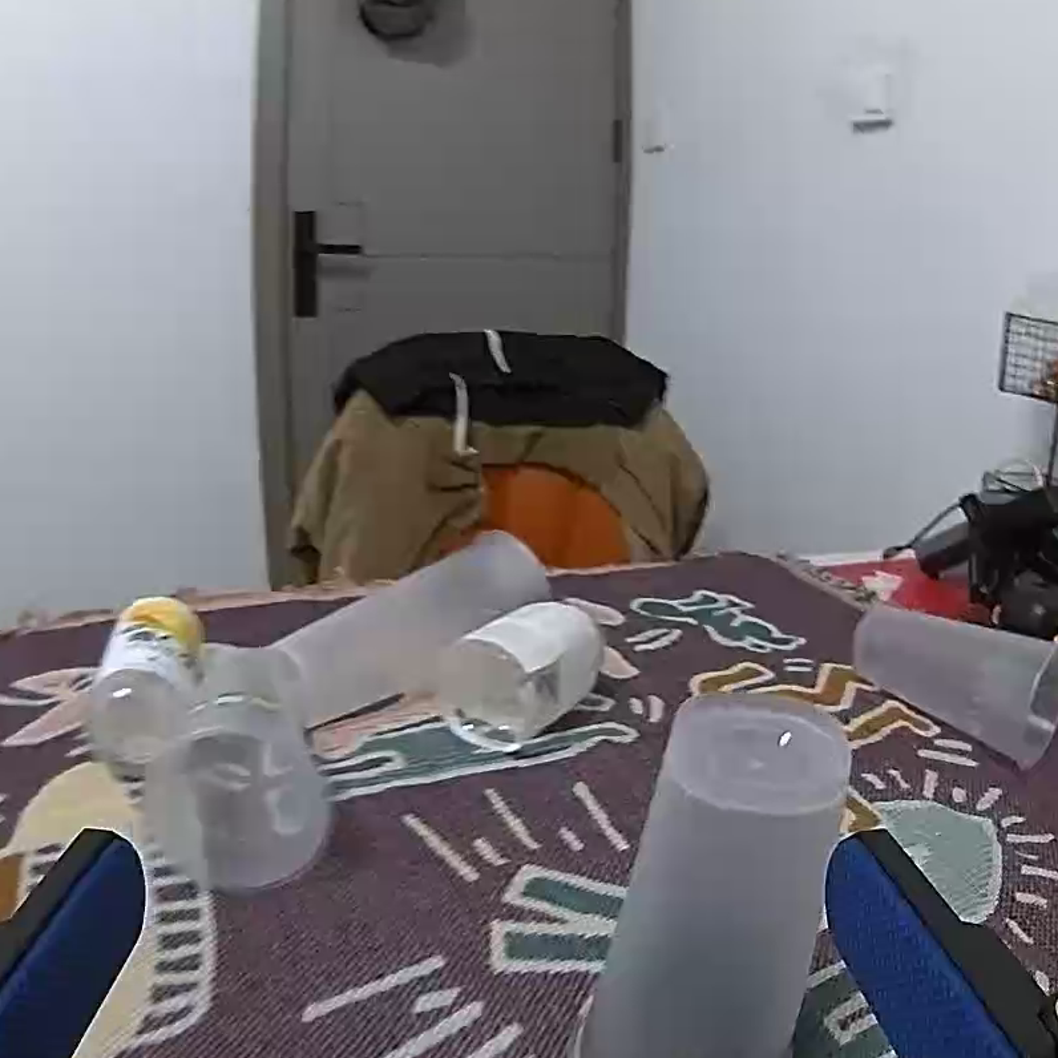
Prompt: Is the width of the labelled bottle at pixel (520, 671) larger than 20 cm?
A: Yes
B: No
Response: B: No

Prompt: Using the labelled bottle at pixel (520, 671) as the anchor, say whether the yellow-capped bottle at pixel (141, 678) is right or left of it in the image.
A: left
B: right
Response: A: left

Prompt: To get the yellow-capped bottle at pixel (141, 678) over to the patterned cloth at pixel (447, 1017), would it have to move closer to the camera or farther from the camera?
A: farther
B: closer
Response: B: closer

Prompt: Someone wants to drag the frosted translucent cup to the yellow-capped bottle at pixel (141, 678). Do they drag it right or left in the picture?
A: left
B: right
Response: A: left

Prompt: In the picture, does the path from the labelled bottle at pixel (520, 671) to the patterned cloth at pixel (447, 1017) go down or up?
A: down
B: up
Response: A: down

